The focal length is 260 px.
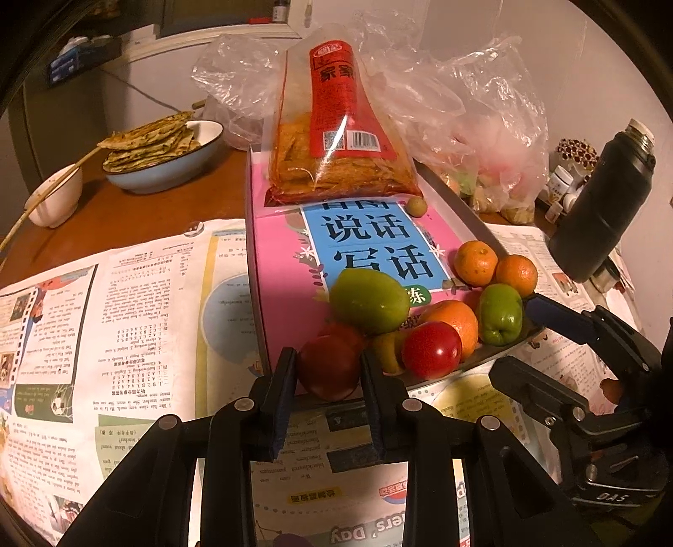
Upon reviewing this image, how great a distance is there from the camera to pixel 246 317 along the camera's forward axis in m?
0.176

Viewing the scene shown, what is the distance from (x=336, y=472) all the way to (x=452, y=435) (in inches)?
3.43

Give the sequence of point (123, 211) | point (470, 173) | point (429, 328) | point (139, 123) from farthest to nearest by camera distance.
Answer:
point (139, 123)
point (470, 173)
point (123, 211)
point (429, 328)

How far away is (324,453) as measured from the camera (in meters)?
0.127

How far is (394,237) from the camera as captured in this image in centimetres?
23.7

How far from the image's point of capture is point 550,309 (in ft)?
0.406

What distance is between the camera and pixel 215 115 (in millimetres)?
299

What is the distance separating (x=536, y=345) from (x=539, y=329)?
0.198 feet

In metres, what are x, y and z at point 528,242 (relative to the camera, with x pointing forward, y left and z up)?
(0.311, -0.304, 0.071)

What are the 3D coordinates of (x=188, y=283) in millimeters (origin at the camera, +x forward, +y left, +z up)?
(185, 114, 4)

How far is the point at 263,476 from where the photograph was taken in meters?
0.112

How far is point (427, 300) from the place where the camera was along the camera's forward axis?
0.195 meters

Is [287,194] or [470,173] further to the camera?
[470,173]

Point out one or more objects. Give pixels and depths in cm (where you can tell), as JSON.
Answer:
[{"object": "dark flask", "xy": [606, 202]}, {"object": "red snack bag", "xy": [336, 125], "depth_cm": 22.2}, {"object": "tray", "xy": [454, 205], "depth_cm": 26.8}, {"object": "dark red fruit", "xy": [329, 372], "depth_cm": 10.5}, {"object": "pink book", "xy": [277, 269], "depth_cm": 19.5}, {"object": "shiny red fruit", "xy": [431, 349], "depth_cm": 11.3}]

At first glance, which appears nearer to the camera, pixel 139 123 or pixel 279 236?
pixel 279 236

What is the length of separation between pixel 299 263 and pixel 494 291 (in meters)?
0.149

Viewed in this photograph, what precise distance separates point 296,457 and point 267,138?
290 mm

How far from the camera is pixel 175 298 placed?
17.5 cm
